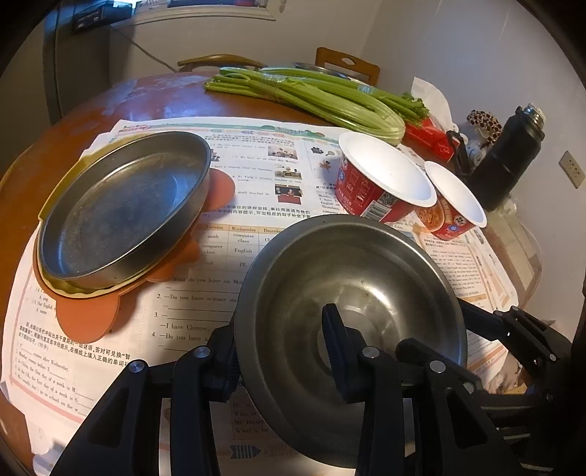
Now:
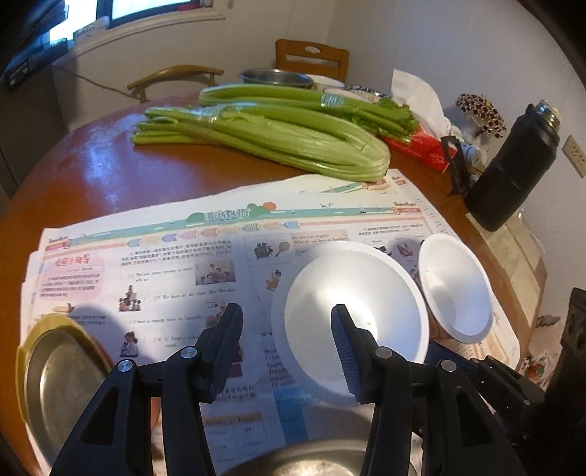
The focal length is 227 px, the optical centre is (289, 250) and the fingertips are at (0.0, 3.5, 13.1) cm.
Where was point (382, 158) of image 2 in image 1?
[400, 127]
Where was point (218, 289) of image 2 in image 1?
[285, 160]
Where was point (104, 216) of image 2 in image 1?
[186, 117]
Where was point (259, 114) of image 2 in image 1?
[313, 85]
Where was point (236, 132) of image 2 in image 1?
[297, 92]
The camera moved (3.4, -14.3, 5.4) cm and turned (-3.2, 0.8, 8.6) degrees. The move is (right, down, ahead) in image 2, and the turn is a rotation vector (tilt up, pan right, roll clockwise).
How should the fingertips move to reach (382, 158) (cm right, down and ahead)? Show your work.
Same point in image 1: (400, 127)
Lens distortion: too large to triangulate
Estimated depth ≈ 25.8 cm
Right of the camera ≈ 12.1 cm
Down from the camera ≈ -11.9 cm
Offset = (right, down, depth) - fingertips = (12.1, -11.9, 25.8) - (0.0, 3.5, 13.1) = (12.1, -15.4, 12.7) cm
Would the fingertips close on that exact spot? no
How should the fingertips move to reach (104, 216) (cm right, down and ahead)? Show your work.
Same point in image 1: (186, 117)
Lens distortion: too large to triangulate
Estimated depth ≈ 19.8 cm
Right of the camera ≈ -21.6 cm
Down from the camera ≈ -4.0 cm
Offset = (right, down, depth) - fingertips = (-21.6, -4.0, 19.8) - (0.0, 3.5, 13.1) = (-21.6, -7.5, 6.7) cm
Would the fingertips close on that exact spot? no
